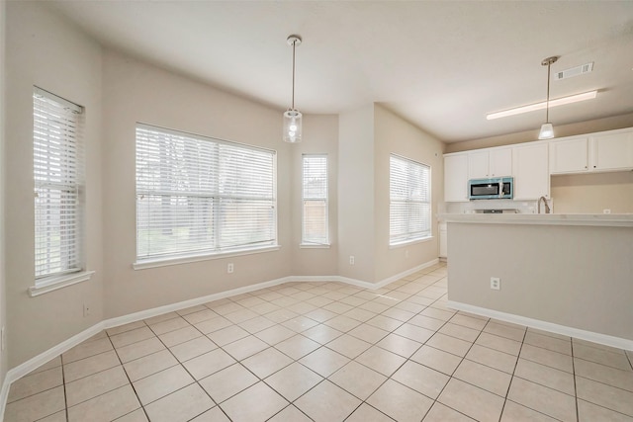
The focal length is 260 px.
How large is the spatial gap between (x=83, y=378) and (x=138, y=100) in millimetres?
2604

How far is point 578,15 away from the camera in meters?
2.16

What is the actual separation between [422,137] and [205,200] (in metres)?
4.35

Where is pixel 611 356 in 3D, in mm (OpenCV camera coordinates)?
(2482, 1222, 2182)

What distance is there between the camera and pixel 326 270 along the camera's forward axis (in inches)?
173

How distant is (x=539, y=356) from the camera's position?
218 centimetres

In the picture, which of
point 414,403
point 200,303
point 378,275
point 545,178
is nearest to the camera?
point 414,403

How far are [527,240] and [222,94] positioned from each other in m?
4.07

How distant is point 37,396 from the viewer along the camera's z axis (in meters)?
1.71

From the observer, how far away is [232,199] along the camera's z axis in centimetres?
370

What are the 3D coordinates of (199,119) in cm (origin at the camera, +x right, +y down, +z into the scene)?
(-148, -116, 329)

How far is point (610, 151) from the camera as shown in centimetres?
431

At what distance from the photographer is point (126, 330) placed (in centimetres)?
261

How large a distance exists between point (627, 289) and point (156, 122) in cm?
493

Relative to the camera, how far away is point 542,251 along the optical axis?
2.68 metres

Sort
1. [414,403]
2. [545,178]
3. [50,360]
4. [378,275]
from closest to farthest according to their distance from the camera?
1. [414,403]
2. [50,360]
3. [378,275]
4. [545,178]

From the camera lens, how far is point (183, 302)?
3.18m

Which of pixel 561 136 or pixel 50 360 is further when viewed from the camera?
pixel 561 136

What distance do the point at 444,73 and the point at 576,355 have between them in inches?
120

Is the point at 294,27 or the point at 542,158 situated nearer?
the point at 294,27

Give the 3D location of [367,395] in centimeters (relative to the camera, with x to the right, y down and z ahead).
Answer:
(34, 122, 171)

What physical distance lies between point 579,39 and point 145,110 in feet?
14.5
